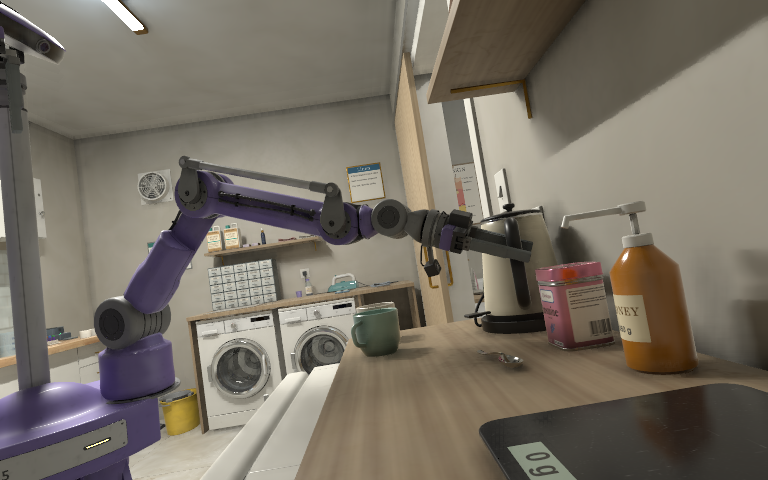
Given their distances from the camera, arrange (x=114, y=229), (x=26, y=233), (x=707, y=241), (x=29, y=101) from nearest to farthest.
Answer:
(x=707, y=241) → (x=26, y=233) → (x=29, y=101) → (x=114, y=229)

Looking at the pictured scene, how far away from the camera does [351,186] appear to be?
158.34 inches

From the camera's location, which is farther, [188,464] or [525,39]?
[188,464]

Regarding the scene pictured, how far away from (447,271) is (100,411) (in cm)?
176.7

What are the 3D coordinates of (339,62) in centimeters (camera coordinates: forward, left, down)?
(333.6, 34.4, -137.3)

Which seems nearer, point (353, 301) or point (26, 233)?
point (26, 233)

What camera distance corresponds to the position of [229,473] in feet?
1.608

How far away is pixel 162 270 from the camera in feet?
3.002

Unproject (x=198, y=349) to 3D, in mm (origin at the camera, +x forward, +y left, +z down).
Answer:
(3410, 1467, 866)

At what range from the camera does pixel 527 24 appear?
68.6 centimetres

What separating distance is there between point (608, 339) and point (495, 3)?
49.9cm

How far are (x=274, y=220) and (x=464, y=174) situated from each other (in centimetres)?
339.6

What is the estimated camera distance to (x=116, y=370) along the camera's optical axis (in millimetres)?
912

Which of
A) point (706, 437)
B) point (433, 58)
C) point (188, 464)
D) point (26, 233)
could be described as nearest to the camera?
point (706, 437)

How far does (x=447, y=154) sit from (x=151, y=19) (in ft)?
6.142

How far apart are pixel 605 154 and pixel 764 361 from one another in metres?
0.339

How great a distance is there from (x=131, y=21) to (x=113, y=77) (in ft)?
2.632

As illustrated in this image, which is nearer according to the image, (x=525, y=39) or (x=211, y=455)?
(x=525, y=39)

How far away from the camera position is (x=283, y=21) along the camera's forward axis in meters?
2.700

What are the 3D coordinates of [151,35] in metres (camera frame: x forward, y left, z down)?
(2.634, 1.420, -1.249)

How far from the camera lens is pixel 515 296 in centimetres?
78.2

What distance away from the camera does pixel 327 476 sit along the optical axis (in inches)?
13.36

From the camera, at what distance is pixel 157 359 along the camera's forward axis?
951 mm
